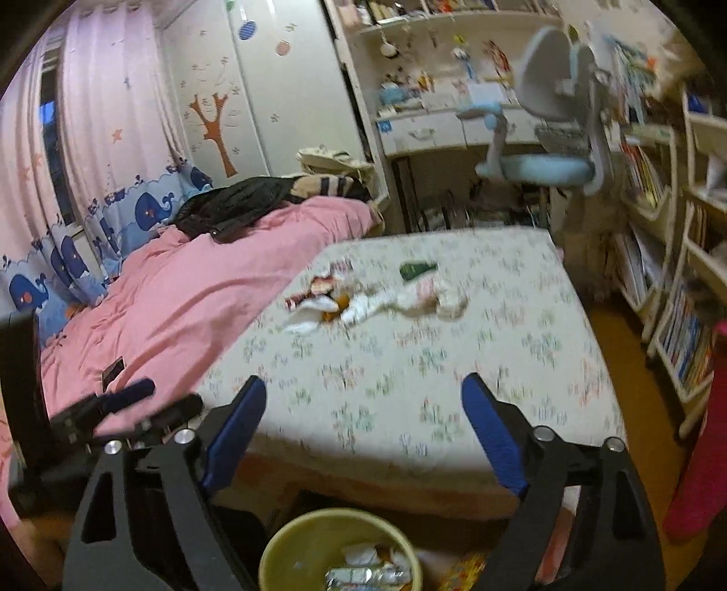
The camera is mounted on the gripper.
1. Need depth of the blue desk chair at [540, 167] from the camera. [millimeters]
582 millimeters.
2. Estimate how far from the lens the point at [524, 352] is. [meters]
0.257 meters.
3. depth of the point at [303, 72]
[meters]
1.045 meters.
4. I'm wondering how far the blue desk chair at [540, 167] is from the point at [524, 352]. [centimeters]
62.2 centimeters.
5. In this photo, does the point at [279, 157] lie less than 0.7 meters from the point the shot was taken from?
Nope.
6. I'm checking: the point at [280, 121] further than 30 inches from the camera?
Yep.
